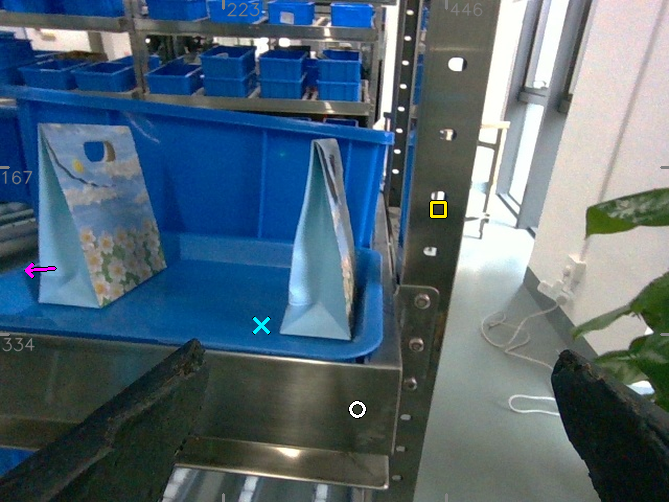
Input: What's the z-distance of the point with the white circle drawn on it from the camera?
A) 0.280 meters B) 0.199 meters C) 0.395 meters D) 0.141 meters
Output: A
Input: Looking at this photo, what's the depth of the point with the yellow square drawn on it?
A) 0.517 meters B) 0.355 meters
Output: B
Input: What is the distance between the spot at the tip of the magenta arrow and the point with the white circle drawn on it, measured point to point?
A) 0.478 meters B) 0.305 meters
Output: B
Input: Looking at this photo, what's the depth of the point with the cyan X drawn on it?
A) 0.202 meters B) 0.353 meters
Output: B
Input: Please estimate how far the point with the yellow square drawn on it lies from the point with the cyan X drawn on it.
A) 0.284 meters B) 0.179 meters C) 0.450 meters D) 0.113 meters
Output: B
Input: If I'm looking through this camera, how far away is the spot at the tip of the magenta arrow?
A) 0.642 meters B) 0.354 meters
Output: B
